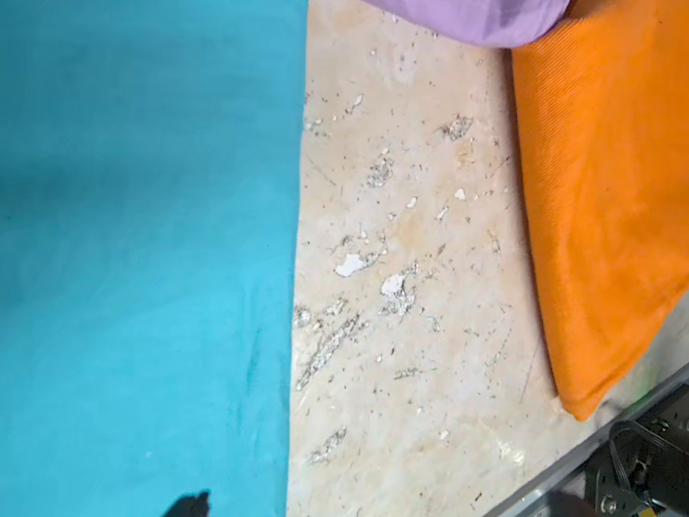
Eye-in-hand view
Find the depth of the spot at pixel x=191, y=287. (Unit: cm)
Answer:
It's roughly 16.7 centimeters from the lens.
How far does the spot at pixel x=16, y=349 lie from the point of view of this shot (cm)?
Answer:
About 14.3 centimeters from the camera.
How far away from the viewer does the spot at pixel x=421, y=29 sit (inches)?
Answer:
8.9 inches.
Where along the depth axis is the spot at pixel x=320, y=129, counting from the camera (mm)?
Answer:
The depth is 208 millimeters.
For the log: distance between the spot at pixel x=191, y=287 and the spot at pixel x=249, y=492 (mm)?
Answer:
Estimated: 77 millimeters.
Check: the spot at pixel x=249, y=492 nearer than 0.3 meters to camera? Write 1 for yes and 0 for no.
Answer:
1
